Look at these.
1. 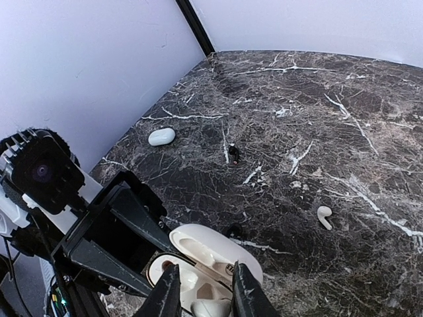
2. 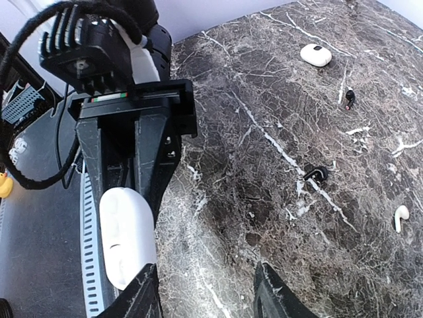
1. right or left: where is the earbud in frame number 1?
right
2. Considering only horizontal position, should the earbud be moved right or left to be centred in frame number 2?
left
